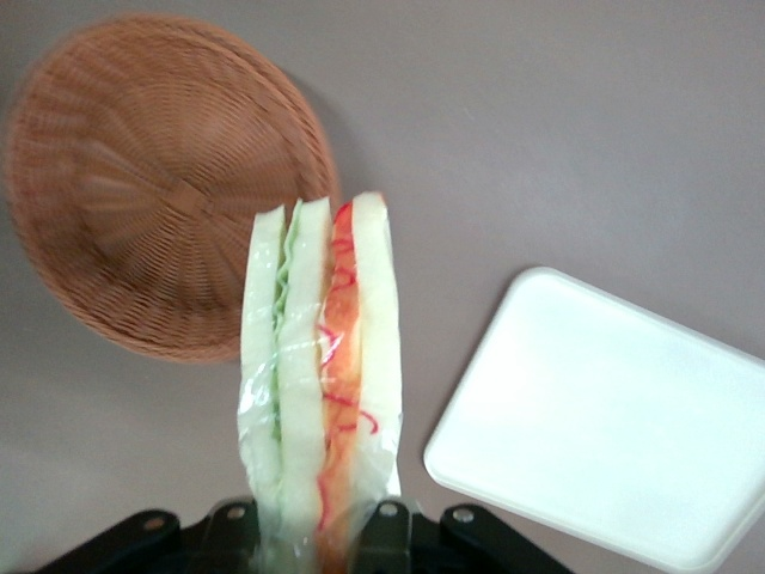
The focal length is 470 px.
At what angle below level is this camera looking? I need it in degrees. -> 75 degrees.
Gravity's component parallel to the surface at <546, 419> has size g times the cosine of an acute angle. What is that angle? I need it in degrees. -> 90 degrees.
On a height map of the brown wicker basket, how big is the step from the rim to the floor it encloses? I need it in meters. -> 0.045 m.
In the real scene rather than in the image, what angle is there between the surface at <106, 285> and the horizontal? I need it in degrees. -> 55 degrees.
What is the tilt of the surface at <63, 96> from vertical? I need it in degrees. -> 32 degrees.
